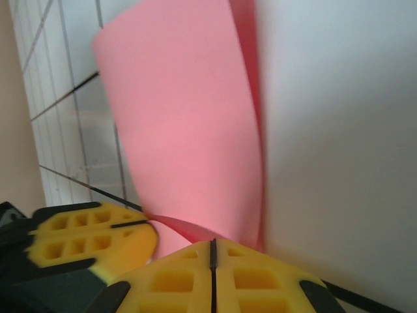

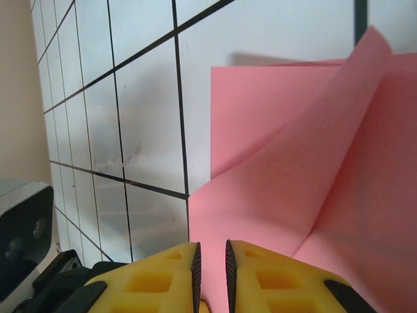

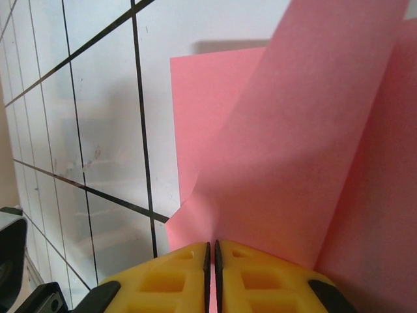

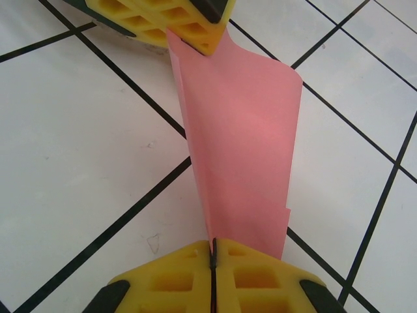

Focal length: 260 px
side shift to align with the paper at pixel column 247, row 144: 19 millimeters to the right
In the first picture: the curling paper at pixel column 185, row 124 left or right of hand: left
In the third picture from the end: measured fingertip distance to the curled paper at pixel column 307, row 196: 41 millimeters
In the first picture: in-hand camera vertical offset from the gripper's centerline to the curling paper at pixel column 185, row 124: 36 millimeters up
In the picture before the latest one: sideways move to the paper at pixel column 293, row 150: 21 millimeters to the right
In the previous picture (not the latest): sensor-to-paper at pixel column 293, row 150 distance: 70 millimeters
